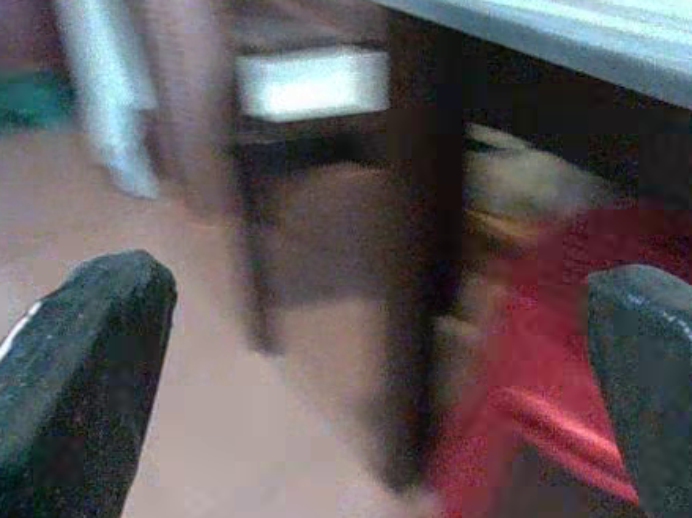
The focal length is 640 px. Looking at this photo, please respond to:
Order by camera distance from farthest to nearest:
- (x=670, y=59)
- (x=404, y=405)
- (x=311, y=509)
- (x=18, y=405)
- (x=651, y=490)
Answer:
1. (x=311, y=509)
2. (x=404, y=405)
3. (x=670, y=59)
4. (x=651, y=490)
5. (x=18, y=405)

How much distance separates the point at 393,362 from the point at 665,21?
51.1 centimetres

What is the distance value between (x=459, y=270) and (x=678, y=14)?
41.6 cm

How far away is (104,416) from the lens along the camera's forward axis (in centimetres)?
7.4

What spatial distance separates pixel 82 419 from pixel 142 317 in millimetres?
20

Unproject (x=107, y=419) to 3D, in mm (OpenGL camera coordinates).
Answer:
(-28, -19, -75)

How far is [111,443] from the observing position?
0.251ft

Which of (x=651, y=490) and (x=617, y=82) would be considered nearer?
(x=651, y=490)

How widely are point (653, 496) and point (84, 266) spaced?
80 millimetres

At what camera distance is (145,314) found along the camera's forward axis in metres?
0.087

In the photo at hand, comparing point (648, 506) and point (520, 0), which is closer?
point (648, 506)

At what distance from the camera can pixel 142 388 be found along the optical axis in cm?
8.7

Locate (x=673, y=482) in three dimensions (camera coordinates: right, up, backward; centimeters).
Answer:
(3.9, -2.7, -7.8)

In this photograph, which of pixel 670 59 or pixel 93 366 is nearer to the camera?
pixel 93 366

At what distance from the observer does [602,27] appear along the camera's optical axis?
33.0cm

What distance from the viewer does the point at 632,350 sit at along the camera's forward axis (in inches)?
3.40

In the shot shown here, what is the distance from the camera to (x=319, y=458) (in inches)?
37.16

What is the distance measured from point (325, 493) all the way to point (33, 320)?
0.893 meters

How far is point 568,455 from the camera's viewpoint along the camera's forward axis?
503mm

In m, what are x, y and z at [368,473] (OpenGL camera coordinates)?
(0.031, -0.307, -0.925)

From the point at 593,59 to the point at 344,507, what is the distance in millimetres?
729

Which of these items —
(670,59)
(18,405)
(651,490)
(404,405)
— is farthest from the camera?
(404,405)

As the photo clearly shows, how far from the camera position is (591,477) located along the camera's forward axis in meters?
0.498
